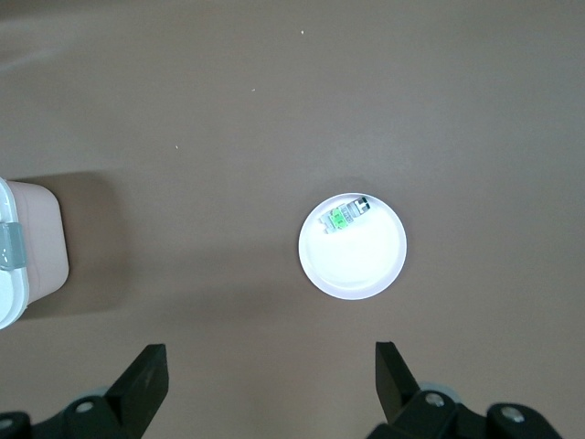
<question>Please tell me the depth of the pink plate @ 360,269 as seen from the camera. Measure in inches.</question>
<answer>The pink plate @ 360,269 sits about 24.5 inches away.</answer>
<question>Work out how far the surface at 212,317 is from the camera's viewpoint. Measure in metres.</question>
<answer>Maybe 0.640 metres.</answer>
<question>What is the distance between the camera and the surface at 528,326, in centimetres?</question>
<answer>Estimated at 61.8 centimetres.</answer>
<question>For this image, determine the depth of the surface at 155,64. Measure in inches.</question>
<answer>24.1 inches from the camera.</answer>
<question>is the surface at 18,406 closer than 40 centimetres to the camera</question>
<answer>no</answer>
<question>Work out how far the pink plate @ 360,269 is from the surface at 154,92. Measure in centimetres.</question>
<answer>approx 47.6 centimetres</answer>
